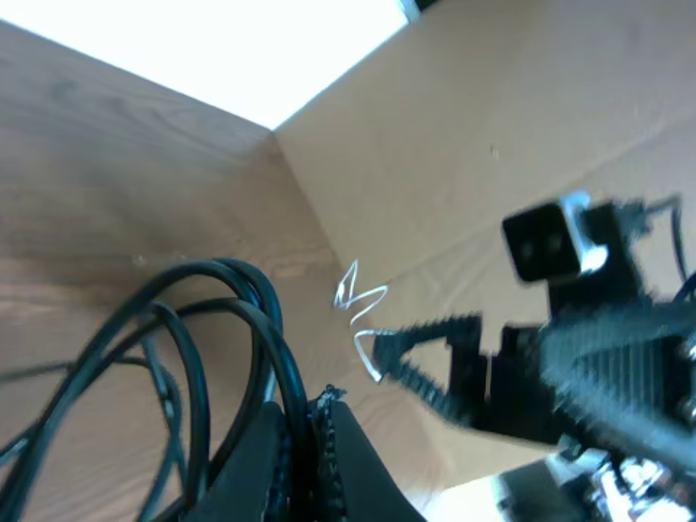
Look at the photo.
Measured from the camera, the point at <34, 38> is 521 mm away.
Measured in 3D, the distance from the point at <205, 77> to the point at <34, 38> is 283 mm.
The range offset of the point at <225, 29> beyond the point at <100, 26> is 125 mm.
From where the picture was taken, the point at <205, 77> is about 768 mm away.
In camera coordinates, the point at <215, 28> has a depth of 684 mm.
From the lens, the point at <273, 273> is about 730 mm away.
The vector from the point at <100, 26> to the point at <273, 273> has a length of 408 mm.
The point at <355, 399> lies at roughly 750 mm from the camera.
